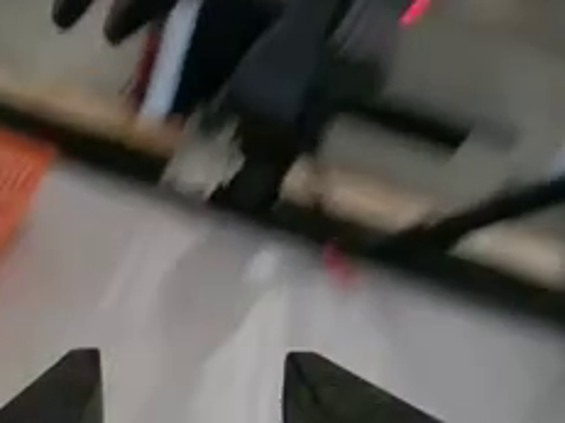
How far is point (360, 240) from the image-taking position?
0.77 m

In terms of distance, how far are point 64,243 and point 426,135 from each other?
1.973 ft

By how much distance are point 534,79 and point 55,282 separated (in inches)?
131.47

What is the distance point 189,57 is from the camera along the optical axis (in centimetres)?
97.7

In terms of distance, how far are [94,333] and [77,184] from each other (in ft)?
0.70

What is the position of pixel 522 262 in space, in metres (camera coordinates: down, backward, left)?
(0.053, -0.849, -0.231)

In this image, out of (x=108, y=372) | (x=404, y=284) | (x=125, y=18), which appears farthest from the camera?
(x=404, y=284)

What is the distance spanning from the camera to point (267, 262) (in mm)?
710

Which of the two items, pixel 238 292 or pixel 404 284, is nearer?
pixel 238 292

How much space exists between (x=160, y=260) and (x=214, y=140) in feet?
0.76

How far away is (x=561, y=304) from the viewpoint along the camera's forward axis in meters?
0.81

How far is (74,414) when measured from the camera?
8.0 centimetres

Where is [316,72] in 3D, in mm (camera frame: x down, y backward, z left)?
(-115, -680, -24)

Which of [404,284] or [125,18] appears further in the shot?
[404,284]

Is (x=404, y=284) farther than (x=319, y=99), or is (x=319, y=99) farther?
(x=404, y=284)

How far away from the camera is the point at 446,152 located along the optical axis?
1.09 metres

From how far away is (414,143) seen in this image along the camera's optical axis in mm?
1104

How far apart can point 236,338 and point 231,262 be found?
10.2 cm

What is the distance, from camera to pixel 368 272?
2.498 ft

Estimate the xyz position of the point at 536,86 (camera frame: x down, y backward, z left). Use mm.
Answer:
(-510, -3564, -1016)

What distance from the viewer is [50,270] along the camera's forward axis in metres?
0.59

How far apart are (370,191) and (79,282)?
384mm

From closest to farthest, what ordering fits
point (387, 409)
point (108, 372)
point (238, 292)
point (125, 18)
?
point (387, 409)
point (125, 18)
point (108, 372)
point (238, 292)
